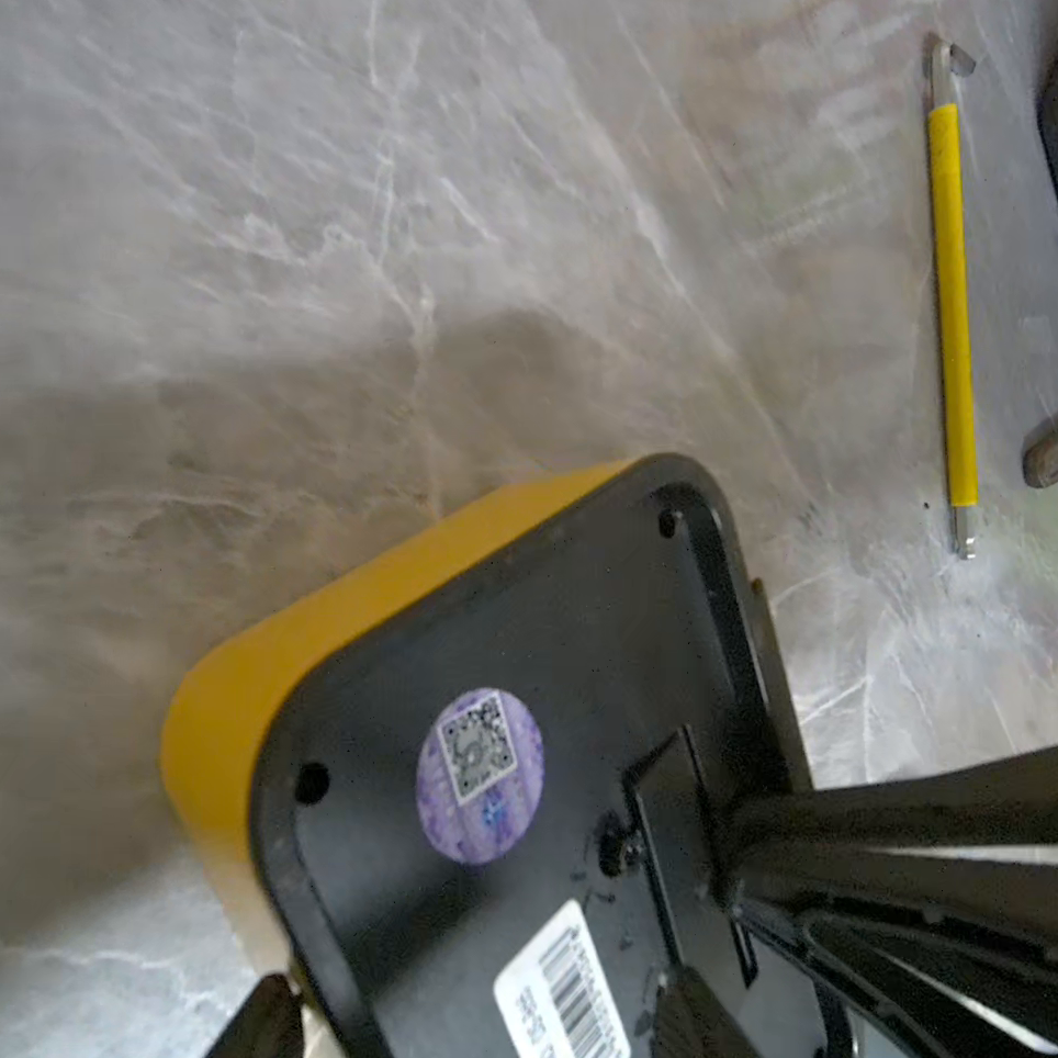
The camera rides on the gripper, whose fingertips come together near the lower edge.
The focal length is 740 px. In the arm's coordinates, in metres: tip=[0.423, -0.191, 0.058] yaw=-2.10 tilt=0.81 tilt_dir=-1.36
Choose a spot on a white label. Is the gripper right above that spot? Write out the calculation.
White label: pixel (559, 1010)
Going straight down, the gripper lands at: (443, 994)
Offset right in the image: about 0.023 m
Offset up in the image: about -0.009 m
Image right, in the arm's axes = (cos(yaw), sin(yaw)) = (cos(-2.10), sin(-2.10)) = (-0.505, -0.863)
Image up, in the arm's axes = (-sin(yaw), cos(yaw)) = (0.863, -0.505)
Move = offset right * image right + offset up * image up = 0.023 * (-0.505, -0.863) + (-0.009) * (0.863, -0.505) = (-0.019, -0.015) m
New position = tip + move = (0.423, -0.191) + (-0.019, -0.015) = (0.404, -0.206) m
Length of the move = sqrt((-0.019)^2 + (-0.015)^2) = 0.024 m
Lined up (within 0.02 m)? 0.024 >= 0.02, so no
